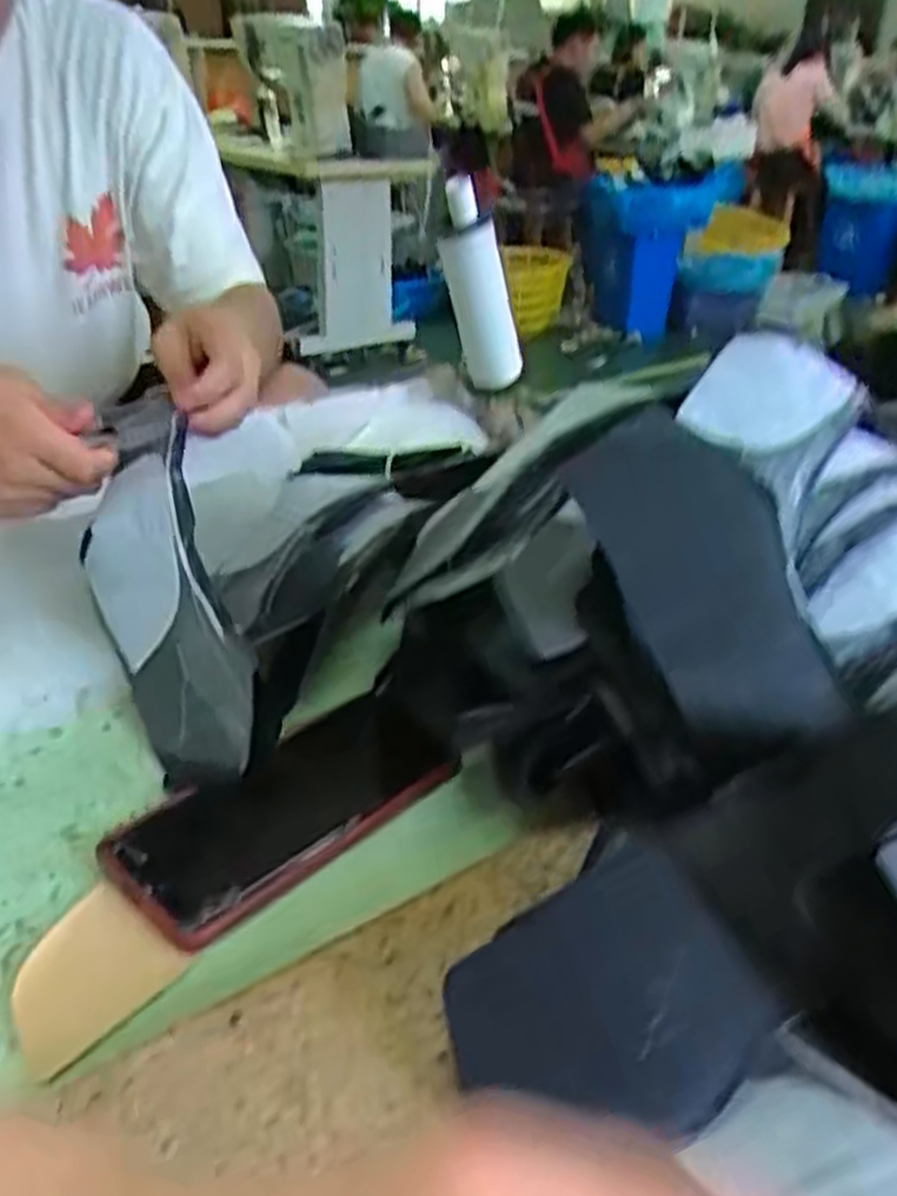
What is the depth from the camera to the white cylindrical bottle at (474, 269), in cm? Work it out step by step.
Opposite edges: (452, 175), (499, 391)
True size across the view ~ 19.0 cm
Size in pixels = sqrt((499 - 452)**2 + (391 - 175)**2) = 221 px
Focal length ~ 920 px
Depth = focal length * true size / size in pixels = 920 * 19.0 / 221 = 79.1 cm
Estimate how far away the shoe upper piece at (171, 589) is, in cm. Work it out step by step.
Opposite edges: (114, 414), (228, 782)
True size across the view ~ 21.8 cm
Size in pixels = sqrt((228 - 114)**2 + (782 - 414)**2) = 385 px
Depth = focal length * true size / size in pixels = 920 * 21.8 / 385 = 52.1 cm
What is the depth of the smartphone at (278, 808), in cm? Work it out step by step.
Opposite edges: (133, 906), (413, 720)
True size across the view ~ 16.0 cm
Size in pixels = sqrt((413 - 133)**2 + (906 - 720)**2) = 336 px
Depth = focal length * true size / size in pixels = 920 * 16.0 / 336 = 43.8 cm
